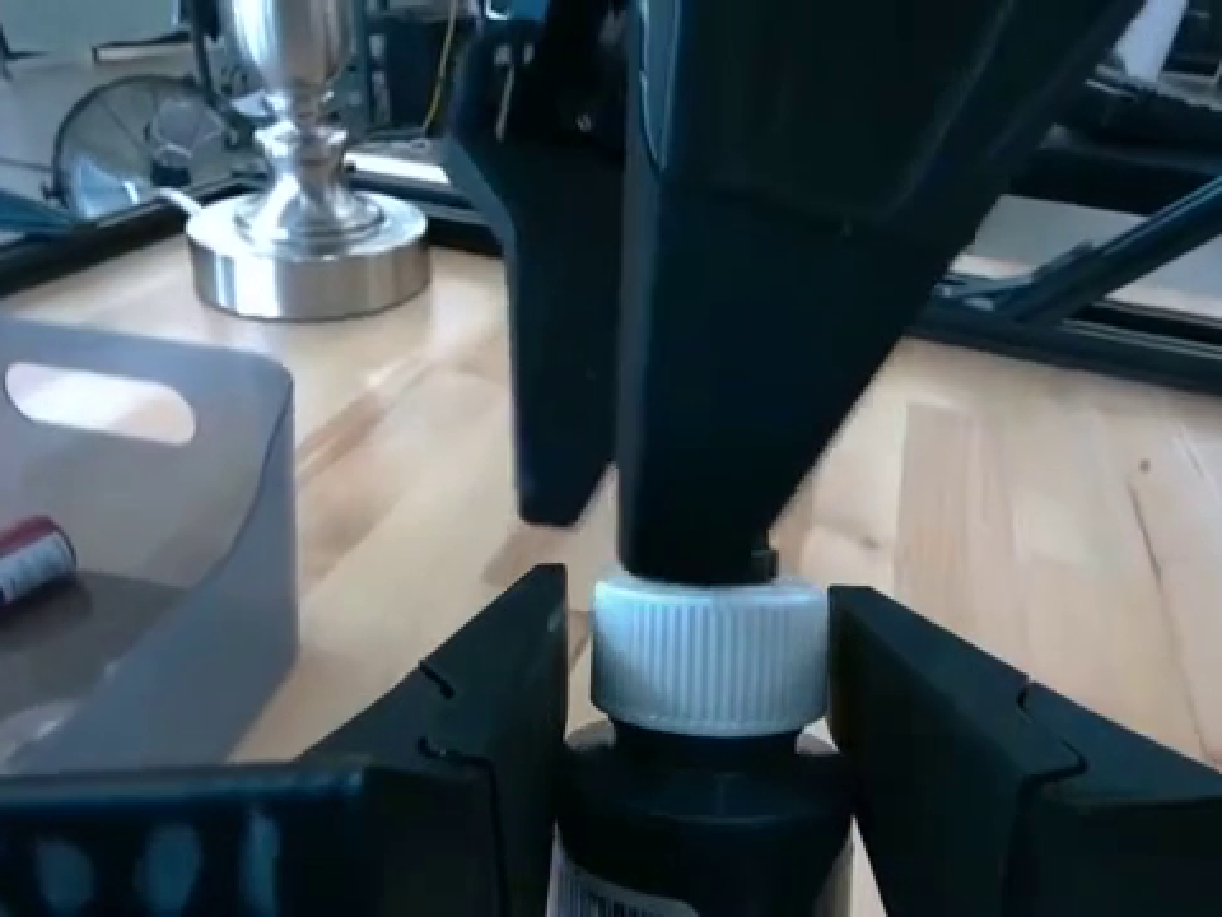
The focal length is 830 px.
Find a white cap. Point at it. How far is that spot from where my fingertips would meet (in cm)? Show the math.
Where the fingertips would meet: pixel (712, 613), depth: about 11.0 cm
White cap: pixel (706, 648), depth: about 8.4 cm
Forward = object depth - fingertip depth = 8.4 - 11.0 = -2.6 cm
Right of the fingertips: about -0.3 cm
Down from the fingertips: about -0.1 cm
Distance = sqrt(forward^2 + right^2 + down^2) = sqrt((-2.6)^2 + (-0.3)^2 + (-0.1)^2) = 2.6 cm
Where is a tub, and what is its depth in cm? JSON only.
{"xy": [72, 513], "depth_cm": 24.8}
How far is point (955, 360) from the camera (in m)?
0.446
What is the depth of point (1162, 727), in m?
0.240
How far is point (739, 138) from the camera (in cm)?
6.9
